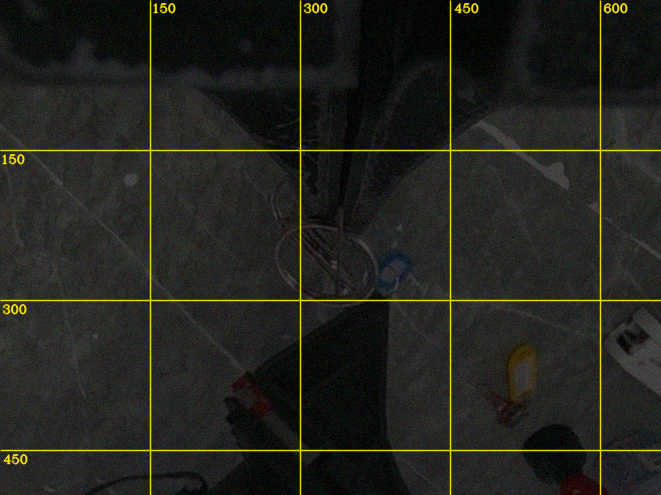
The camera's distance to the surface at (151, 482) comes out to 43.7 centimetres.
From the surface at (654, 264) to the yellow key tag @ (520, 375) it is 10.9 centimetres.
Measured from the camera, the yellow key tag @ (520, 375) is 44.8 centimetres away.
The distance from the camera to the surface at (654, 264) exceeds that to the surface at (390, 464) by 14.9 centimetres.
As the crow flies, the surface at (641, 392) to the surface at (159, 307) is 35.0 centimetres.
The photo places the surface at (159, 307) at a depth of 37.1 centimetres.
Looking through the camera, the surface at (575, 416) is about 49.0 centimetres away.
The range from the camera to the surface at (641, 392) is 49.1 centimetres.
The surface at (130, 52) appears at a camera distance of 3.4 centimetres.
